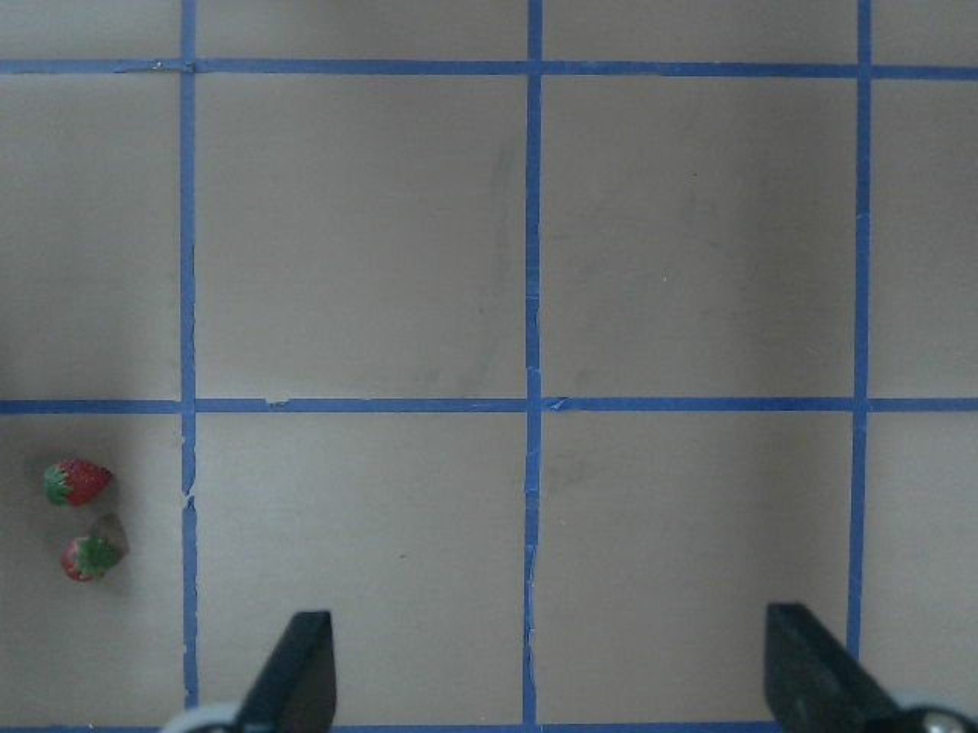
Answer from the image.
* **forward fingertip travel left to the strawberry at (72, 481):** 30.9 cm
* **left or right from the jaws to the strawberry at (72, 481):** Left
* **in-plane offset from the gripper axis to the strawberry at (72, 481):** 29.7 cm to the left, 5.1 cm down
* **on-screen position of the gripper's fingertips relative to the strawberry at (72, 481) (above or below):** Below
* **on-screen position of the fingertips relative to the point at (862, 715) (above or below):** Above
